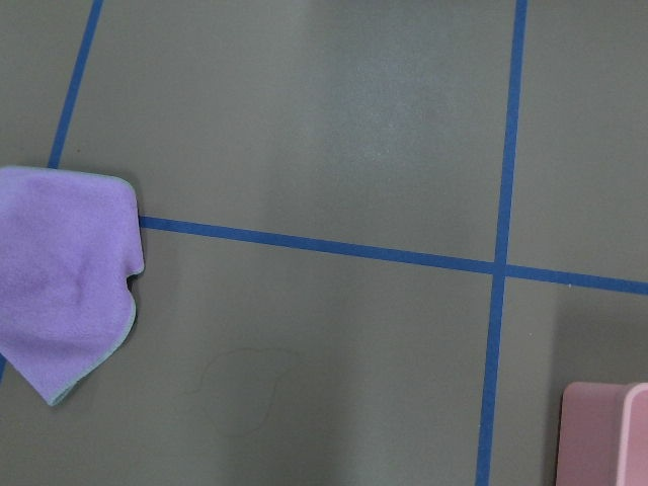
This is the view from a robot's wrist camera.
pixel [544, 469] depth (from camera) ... 14.0 in
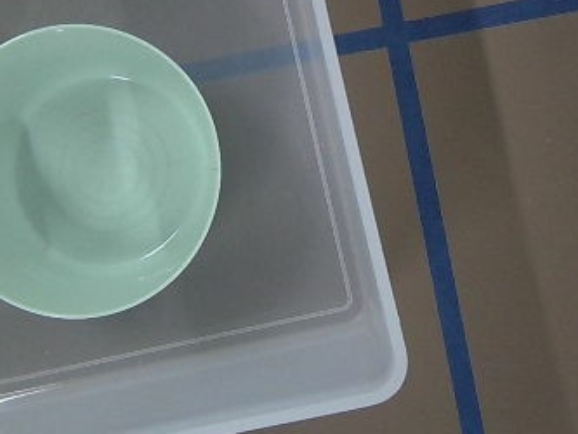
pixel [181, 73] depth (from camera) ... 12.7 in
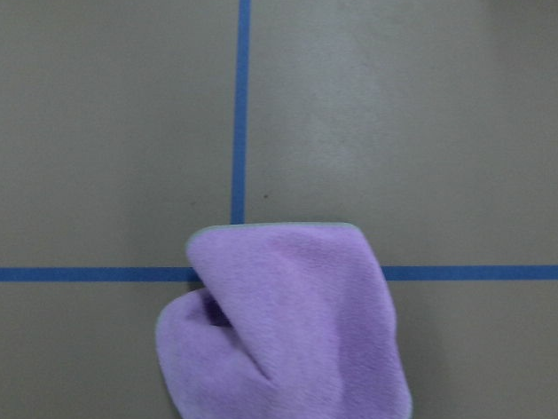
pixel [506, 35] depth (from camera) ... 13.2 in
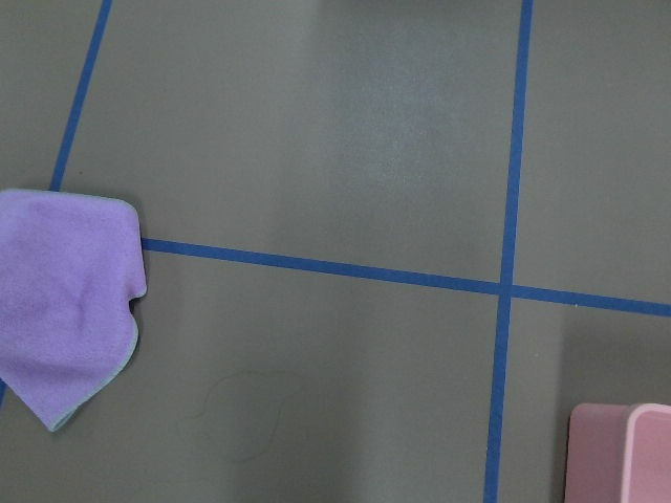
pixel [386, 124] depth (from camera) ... 16.9 in
